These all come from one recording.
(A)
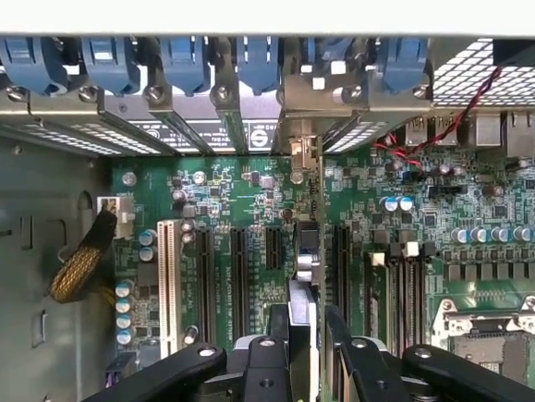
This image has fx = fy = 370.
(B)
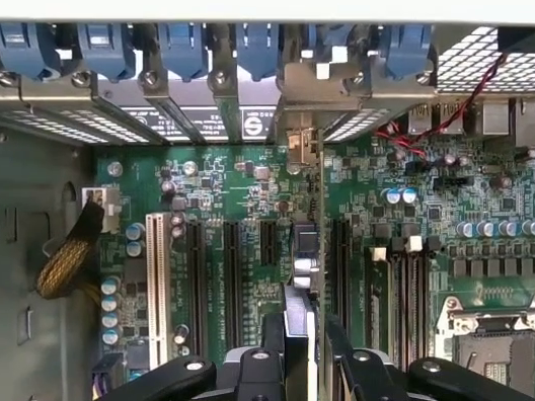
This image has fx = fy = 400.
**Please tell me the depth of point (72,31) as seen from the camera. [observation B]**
10.8 cm

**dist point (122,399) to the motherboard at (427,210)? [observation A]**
19.7 cm

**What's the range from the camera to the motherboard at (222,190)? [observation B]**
22.7 cm

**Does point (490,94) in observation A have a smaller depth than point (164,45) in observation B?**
no

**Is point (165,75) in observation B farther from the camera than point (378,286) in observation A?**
no

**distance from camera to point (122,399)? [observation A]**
8.0 cm

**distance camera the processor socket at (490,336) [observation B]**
23.3 cm

